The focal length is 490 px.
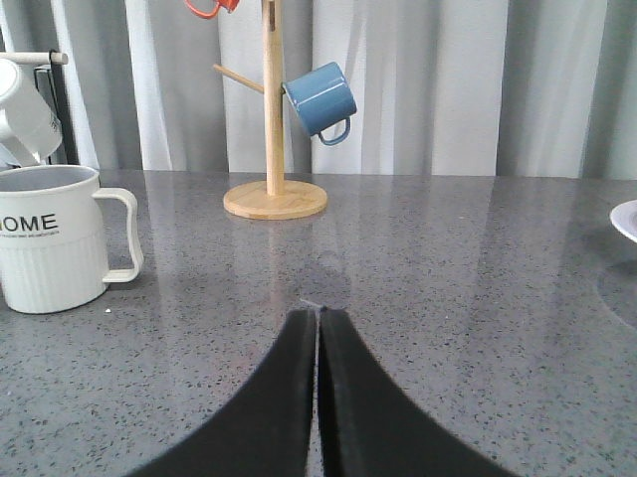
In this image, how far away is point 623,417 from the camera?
0.27m

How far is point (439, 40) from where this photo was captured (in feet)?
2.24

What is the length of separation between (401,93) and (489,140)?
0.479 ft

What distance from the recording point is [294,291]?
40.4cm

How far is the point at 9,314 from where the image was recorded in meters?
0.37

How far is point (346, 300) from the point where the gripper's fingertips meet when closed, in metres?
0.28

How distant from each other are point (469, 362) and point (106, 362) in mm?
234

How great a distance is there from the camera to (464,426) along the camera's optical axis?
265 millimetres

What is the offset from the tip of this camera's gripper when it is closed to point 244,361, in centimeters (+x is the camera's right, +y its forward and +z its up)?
(-5.1, 20.1, -5.5)

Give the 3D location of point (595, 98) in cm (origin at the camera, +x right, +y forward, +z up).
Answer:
(39.3, 70.7, 18.6)

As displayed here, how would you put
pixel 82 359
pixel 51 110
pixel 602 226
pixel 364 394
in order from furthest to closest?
pixel 51 110 → pixel 602 226 → pixel 82 359 → pixel 364 394

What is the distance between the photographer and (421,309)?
0.38 m

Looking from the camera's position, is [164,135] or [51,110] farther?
[164,135]

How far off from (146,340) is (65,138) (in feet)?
1.36

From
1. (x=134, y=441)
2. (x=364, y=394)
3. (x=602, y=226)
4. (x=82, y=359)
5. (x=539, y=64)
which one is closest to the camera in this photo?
(x=364, y=394)

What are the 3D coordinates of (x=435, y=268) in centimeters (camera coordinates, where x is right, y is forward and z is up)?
(10.4, 44.5, -3.7)

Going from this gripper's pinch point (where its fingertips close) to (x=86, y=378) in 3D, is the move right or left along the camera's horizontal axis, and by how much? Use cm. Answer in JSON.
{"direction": "left", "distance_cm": 14.6}

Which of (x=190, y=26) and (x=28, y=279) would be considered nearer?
(x=28, y=279)

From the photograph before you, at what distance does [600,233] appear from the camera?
20.61 inches

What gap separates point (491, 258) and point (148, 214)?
0.39 m

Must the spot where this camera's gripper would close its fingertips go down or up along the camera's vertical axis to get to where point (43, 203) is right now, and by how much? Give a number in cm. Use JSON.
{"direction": "up", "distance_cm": 4.9}

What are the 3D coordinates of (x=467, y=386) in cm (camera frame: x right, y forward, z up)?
(8.7, 29.5, -9.5)

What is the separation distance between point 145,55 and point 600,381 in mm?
670

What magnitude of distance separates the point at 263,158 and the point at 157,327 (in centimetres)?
43.7

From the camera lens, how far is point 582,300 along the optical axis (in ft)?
1.28

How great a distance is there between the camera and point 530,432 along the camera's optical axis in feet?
0.86

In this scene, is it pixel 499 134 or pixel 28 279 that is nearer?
pixel 28 279
